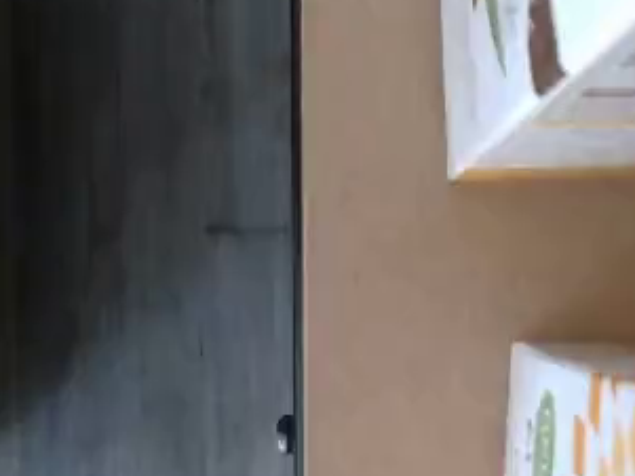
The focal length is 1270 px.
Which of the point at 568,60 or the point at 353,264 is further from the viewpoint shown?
the point at 353,264

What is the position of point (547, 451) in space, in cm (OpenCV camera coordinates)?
(3.7, 3.4, 20.4)

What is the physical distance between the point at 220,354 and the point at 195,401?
0.040m

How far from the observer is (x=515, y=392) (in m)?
0.248

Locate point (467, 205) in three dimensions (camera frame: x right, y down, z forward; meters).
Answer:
(0.031, -0.007, 0.260)

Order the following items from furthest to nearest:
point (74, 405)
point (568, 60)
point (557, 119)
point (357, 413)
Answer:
point (74, 405) → point (357, 413) → point (557, 119) → point (568, 60)

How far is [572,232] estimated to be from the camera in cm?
25.9

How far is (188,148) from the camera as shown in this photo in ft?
3.313

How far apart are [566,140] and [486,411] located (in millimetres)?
89

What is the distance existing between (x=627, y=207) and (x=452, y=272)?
0.126 ft

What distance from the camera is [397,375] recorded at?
10.19 inches

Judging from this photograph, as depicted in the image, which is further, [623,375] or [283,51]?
[283,51]

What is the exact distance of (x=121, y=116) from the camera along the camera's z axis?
1011mm

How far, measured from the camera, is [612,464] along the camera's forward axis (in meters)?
0.156

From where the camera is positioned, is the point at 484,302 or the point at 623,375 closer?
the point at 623,375

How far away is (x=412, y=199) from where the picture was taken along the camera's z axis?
26.0 centimetres

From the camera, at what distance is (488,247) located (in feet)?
0.851

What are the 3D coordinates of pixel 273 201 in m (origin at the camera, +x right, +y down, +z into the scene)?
(-0.035, -0.029, 1.008)

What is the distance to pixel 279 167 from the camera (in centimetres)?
101.0

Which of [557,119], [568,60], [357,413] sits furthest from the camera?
[357,413]

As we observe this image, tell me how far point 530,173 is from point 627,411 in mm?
100

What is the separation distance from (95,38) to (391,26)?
0.784 meters

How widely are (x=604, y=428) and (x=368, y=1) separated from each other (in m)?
0.127
